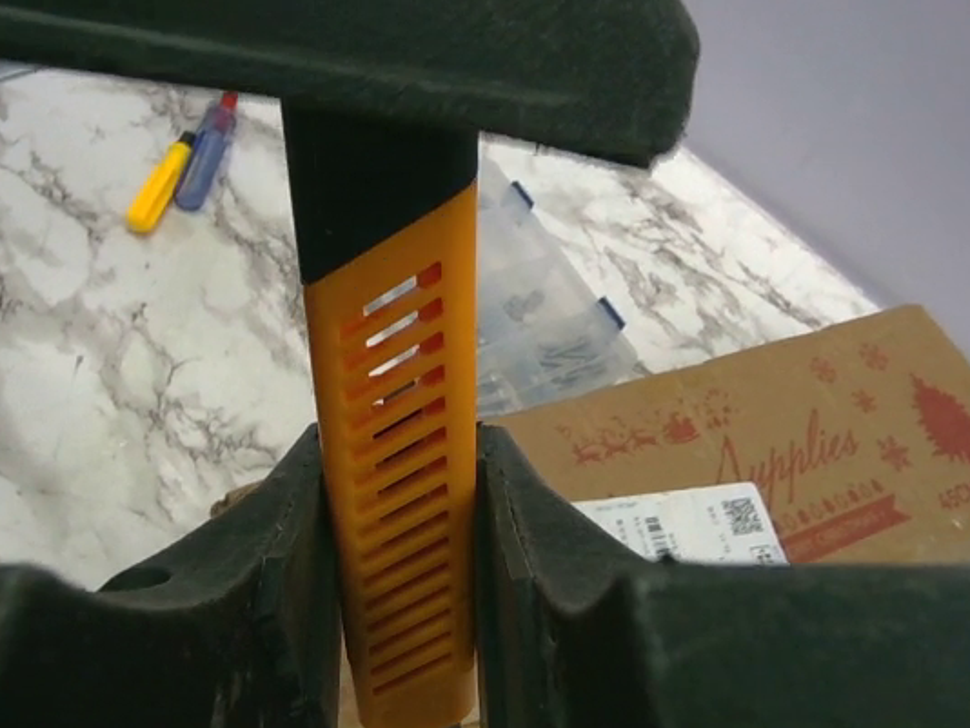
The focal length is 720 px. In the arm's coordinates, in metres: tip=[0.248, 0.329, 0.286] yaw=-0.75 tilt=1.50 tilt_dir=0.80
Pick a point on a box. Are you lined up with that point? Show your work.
Box: at (880, 449)
Where the gripper would land if it went straight down: (330, 694)
Gap right in the image ≈ 0.261 m
Gap up in the image ≈ 0.097 m
Image right, in the arm's axes = (cos(yaw), sin(yaw)) = (cos(-0.75), sin(-0.75)) = (0.732, -0.682)
Image up, in the arm's axes = (-sin(yaw), cos(yaw)) = (0.682, 0.732)
Move = gap right × image right + gap up × image up = 0.261 × (0.732, -0.682) + 0.097 × (0.682, 0.732) = (0.257, -0.107) m
Target = tip + move = (0.248, 0.329) + (0.257, -0.107) = (0.505, 0.222) m
Length of the move = √(0.257² + (-0.107)²) = 0.278 m
Lined up (within 0.02 m)? 0.278 ≥ 0.02, so no
